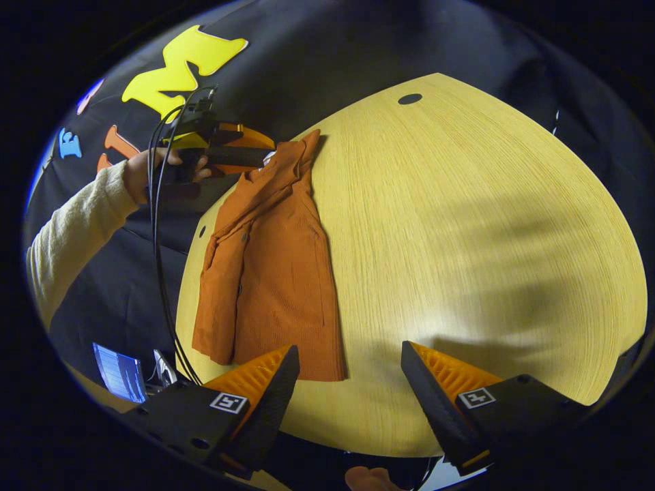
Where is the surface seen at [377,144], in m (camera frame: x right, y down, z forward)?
(0.079, -0.190, 0.319)

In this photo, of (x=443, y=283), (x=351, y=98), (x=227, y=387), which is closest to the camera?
(x=227, y=387)

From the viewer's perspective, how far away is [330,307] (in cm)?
23.6

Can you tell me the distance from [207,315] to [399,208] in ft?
1.626

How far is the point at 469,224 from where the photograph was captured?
17.5 centimetres

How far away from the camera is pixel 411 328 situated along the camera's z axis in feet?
0.564

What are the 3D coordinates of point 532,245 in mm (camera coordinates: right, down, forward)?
(174, -2, 125)

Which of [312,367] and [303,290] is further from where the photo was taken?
[303,290]

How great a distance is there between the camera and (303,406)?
0.650ft

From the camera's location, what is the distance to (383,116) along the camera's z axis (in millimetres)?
357

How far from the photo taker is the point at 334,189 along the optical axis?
338 millimetres

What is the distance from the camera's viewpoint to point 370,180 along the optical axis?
0.953ft

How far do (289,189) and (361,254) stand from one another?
236mm

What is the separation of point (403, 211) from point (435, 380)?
0.199 meters

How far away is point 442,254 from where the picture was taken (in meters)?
0.182

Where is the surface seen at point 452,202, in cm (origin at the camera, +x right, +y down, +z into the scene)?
(12.8, -5.1, 19.5)

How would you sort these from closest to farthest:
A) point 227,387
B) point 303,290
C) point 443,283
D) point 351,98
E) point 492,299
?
point 227,387 < point 492,299 < point 443,283 < point 303,290 < point 351,98

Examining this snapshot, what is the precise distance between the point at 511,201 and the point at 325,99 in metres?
0.527

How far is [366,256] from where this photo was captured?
0.241m

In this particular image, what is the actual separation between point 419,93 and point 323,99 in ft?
0.818

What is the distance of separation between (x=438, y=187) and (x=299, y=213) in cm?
21.7

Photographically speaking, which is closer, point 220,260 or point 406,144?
point 406,144

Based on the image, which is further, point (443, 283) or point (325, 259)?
point (325, 259)
